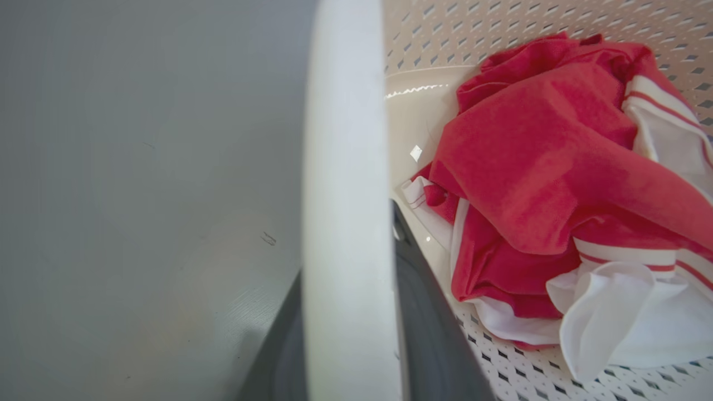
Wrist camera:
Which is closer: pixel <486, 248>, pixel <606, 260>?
Pixel <606, 260>.
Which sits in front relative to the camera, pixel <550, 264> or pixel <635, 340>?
Pixel <635, 340>.
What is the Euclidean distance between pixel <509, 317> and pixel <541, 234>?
Approx. 3.0 inches.
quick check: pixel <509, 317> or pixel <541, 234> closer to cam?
Pixel <541, 234>.
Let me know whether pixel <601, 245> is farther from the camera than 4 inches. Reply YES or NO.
YES.
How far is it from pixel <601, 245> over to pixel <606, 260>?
Approx. 0.3 inches.
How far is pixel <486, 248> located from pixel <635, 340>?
Approx. 3.6 inches.
